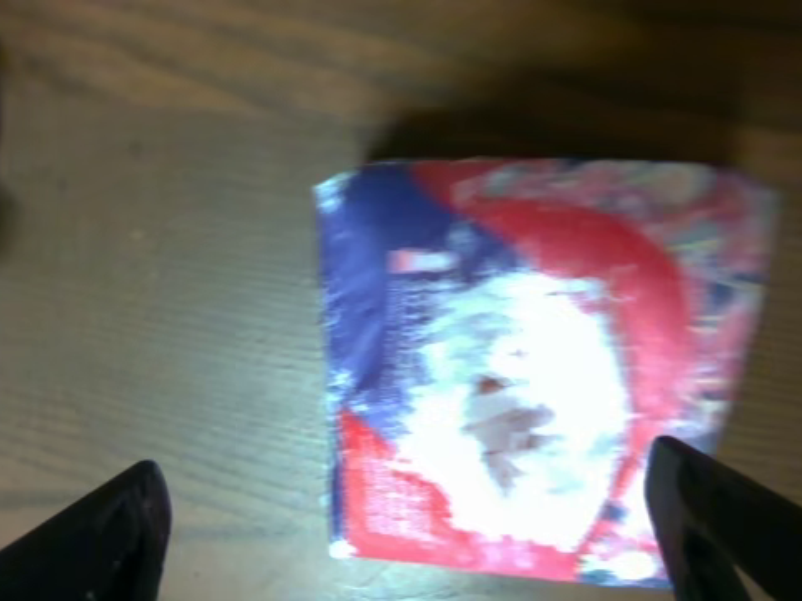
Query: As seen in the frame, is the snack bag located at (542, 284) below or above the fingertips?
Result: above
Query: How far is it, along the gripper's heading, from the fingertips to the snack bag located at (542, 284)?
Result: roughly 6 cm
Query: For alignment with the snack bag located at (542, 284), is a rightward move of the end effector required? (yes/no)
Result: yes
